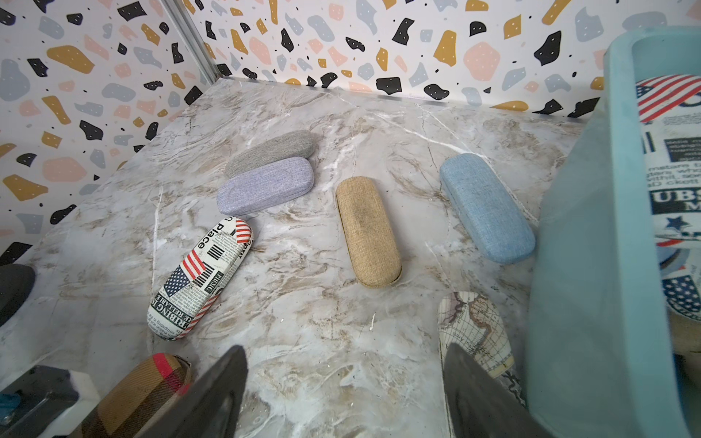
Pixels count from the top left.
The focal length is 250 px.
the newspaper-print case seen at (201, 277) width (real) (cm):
6
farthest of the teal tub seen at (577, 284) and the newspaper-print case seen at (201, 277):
newspaper-print case
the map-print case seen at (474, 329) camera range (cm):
23
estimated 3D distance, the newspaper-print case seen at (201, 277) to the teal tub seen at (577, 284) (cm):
38
